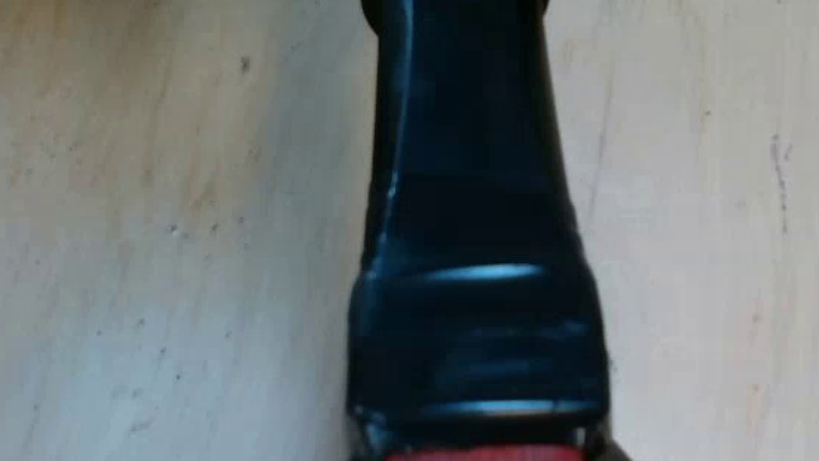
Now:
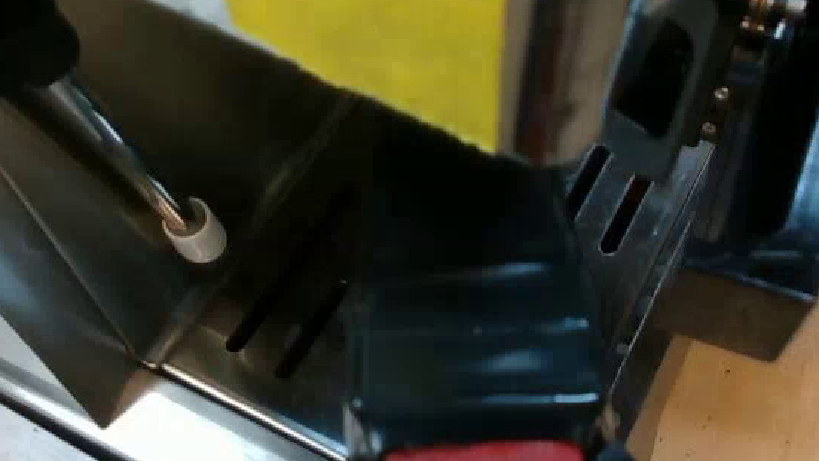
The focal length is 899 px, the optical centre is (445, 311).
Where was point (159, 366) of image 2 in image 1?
out of view
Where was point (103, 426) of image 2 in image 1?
out of view
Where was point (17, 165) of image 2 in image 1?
out of view
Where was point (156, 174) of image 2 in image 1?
out of view
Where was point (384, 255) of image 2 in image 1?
moved
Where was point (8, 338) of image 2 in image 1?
out of view
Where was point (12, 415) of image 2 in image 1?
out of view
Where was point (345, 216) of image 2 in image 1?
out of view
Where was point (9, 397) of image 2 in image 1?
out of view
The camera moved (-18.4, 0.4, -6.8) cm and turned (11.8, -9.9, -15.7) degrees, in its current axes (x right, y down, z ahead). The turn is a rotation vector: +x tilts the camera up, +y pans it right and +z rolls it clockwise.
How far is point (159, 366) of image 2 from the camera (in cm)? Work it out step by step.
Match in image 1: out of view, so can't triangulate
Depth ≈ 24.3 cm
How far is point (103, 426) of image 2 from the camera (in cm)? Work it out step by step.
Match in image 1: out of view, so can't triangulate
Depth ≈ 23.8 cm
